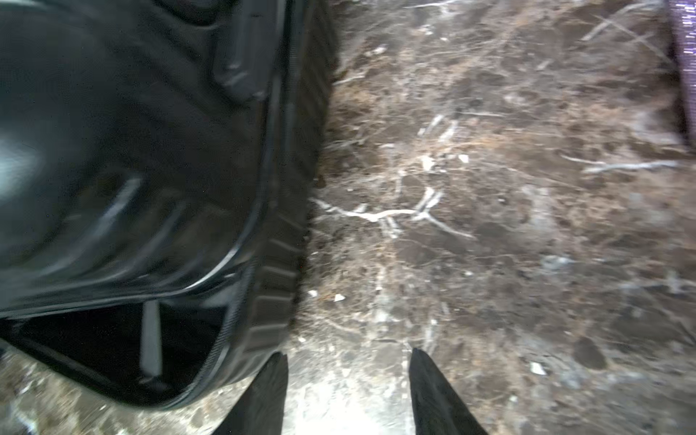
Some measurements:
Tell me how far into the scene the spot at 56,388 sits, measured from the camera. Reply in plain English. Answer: It's 13.5in away.
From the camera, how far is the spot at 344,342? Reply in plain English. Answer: The depth is 8.3in.
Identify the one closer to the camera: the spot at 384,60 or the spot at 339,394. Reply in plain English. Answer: The spot at 339,394, by the look of it.
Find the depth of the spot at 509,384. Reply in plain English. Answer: Looks like 6.4in.
